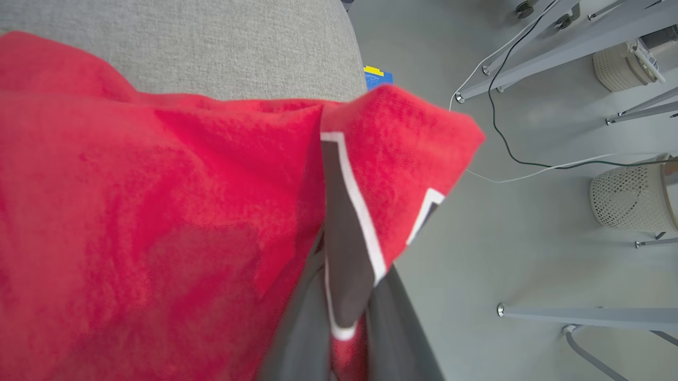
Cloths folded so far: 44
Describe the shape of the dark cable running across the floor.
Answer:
The dark cable is long, thin and curved.
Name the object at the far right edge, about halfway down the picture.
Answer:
A white perforated basket.
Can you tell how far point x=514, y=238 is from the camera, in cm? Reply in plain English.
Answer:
It's 100.1 cm away.
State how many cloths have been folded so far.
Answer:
So far, 44 cloths have been folded.
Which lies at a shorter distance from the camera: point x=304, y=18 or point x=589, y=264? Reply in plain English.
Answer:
Point x=304, y=18 is closer.
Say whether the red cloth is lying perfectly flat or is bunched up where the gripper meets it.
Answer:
The red cloth is bunched up at the gripper.
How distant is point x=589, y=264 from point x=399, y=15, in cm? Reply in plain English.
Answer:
About 134.2 cm, straight-line.
